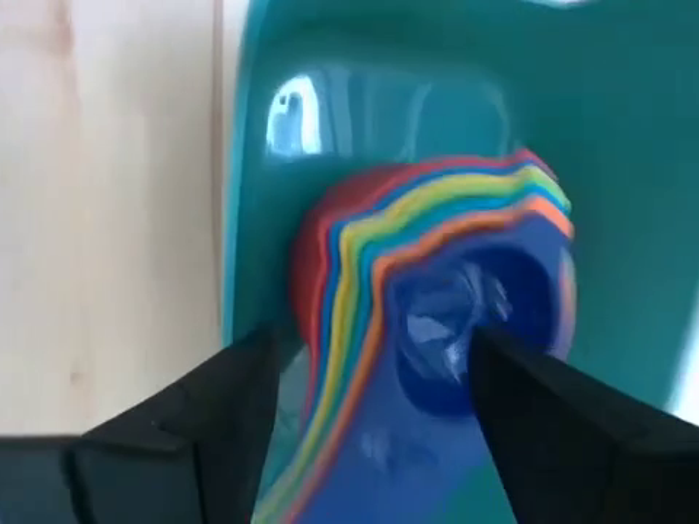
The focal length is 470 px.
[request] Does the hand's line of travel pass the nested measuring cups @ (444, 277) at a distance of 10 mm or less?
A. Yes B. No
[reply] B.
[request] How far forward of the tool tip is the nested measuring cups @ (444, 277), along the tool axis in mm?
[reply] 7 mm.
